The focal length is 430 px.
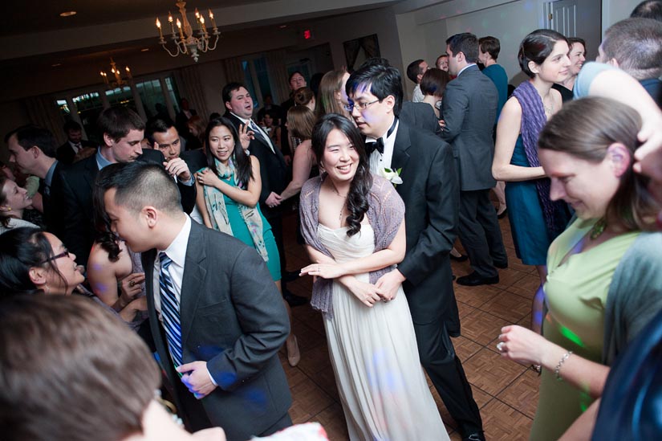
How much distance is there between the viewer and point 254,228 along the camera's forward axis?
9.15ft

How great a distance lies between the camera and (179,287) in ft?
5.03

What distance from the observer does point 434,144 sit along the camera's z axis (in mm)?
1896

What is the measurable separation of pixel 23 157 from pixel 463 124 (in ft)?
10.4

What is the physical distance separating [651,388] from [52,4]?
6.31 m

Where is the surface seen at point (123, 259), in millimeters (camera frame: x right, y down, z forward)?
(-987, 187, 2064)

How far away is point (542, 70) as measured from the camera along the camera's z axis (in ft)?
7.41

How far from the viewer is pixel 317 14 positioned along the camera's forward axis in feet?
27.8

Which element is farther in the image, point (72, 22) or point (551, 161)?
point (72, 22)

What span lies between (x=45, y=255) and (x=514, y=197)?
228cm

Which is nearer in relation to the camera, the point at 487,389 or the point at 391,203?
the point at 391,203

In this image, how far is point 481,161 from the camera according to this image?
11.3 ft

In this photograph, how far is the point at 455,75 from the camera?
373cm

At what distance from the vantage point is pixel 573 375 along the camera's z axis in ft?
3.34

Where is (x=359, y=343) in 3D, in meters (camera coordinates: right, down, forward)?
(0.12, 0.53, 1.87)

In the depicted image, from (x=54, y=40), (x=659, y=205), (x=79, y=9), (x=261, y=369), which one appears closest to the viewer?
(x=659, y=205)

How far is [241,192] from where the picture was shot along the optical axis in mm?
2715

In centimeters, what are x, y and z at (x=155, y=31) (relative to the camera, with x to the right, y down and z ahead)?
(-295, -316, 726)

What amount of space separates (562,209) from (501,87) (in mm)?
3260

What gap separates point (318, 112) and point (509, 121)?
1276 millimetres

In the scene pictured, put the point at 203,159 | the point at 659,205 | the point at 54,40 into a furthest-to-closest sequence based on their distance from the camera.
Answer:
the point at 54,40, the point at 203,159, the point at 659,205

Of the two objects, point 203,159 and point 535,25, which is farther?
point 535,25

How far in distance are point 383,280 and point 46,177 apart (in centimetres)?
256
